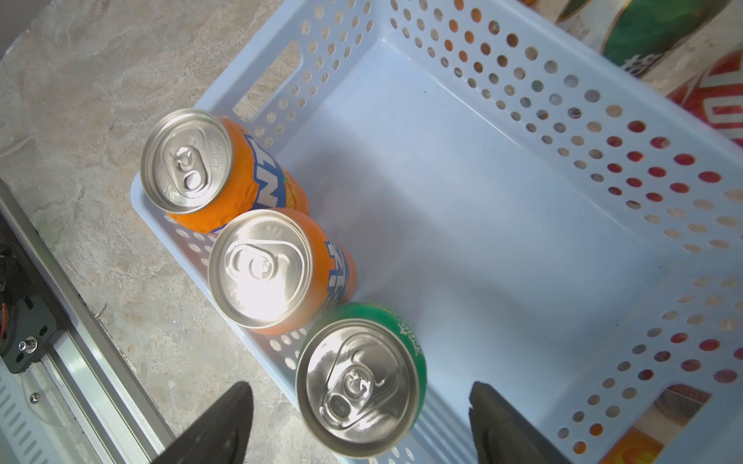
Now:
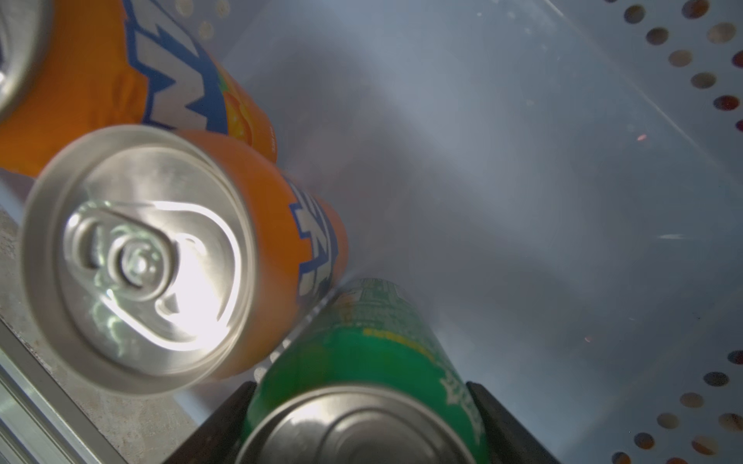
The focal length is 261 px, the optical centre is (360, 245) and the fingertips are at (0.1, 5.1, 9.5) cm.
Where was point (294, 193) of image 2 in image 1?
[326, 236]
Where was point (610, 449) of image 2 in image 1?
[558, 426]
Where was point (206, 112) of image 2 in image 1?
[277, 195]
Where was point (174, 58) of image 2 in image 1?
[268, 172]
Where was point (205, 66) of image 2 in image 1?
[278, 172]
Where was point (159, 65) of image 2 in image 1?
[263, 177]
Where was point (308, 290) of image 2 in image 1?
[332, 285]
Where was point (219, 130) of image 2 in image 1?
[282, 203]
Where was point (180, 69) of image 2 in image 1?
[269, 177]
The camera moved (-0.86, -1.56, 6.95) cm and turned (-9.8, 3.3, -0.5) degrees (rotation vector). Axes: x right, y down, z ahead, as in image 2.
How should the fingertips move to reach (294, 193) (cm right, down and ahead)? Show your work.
In image 1: (326, 236)
Lens distortion: small
Without the rotation = (326, 236) rotated by (9.8, -3.3, 0.5) degrees = (310, 190)
Disparity in x = 310 − 294 = 16 px
Pixels from centre = 310 − 360 = -50 px
Depth = (focal length × move right − pixels from centre × move ahead) ÷ disparity = (261 × (-0.86) − (-50) × 6.95) ÷ 16 = (-224.46 − (-347.5)) ÷ 16 = 123.04 ÷ 16 = 7.7 cm
Right of the camera = (x − centre x) × depth ÷ focal length = (294 − 360) × 7.7 ÷ 261 = -1.9 cm
Down from the camera = (y − centre y) × depth ÷ focal length = (193 − 245) × 7.7 ÷ 261 = -1.5 cm
Offset = (right, down, depth) − fingertips = (-1.9, -1.5, 7.7) − (0.1, 5.1, 9.5) = (-2.0, -6.6, -1.8) cm
Would the fingertips close on that exact spot? no
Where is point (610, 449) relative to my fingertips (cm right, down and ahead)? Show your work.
In image 1: (558, 426)
Lens distortion: small
Without the rotation = (558, 426) rotated by (9.8, -3.3, 0.5) degrees = (518, 363)
Disparity in x = 518 − 610 = -92 px
Pixels from centre = 518 − 360 = 158 px
Depth = (focal length × move right − pixels from centre × move ahead) ÷ disparity = (261 × (-0.86) − 158 × 6.95) ÷ (-92) = (-224.46 − 1098.1) ÷ (-92) = -1322.56 ÷ (-92) = 14.4 cm
Right of the camera ≈ 13.9 cm
Down from the camera ≈ 10.5 cm
Offset = (right, down, depth) − fingertips = (13.9, 10.5, 14.4) − (0.1, 5.1, 9.5) = (13.8, 5.4, 4.9) cm
Would the fingertips close on that exact spot? no
